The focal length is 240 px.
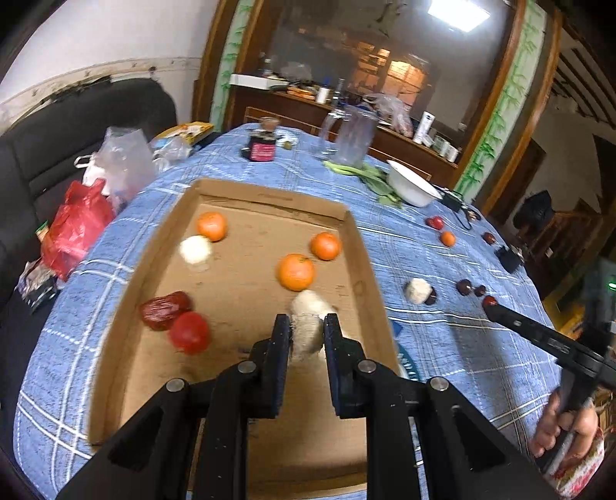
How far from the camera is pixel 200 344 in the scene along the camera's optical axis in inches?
5.75

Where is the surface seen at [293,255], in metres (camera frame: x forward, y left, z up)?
(0.221, 0.013, 0.004)

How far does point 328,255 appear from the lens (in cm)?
26.1

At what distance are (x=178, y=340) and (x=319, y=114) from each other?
106.9cm

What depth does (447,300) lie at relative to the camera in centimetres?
29.0

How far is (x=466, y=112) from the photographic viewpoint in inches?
32.82

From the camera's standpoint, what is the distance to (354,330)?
0.215 m

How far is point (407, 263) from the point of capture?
1.066 ft

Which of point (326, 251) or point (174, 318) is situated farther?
point (326, 251)

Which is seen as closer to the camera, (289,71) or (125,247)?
(125,247)

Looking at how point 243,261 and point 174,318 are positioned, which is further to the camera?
point 243,261

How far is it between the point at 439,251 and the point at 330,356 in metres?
0.378

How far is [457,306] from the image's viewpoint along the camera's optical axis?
0.290m

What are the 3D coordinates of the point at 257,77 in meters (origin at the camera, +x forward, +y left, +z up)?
(0.862, 0.234, 0.860)

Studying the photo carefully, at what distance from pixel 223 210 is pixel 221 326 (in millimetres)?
161

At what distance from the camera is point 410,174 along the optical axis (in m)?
0.530

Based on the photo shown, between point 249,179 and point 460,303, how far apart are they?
14.84 inches
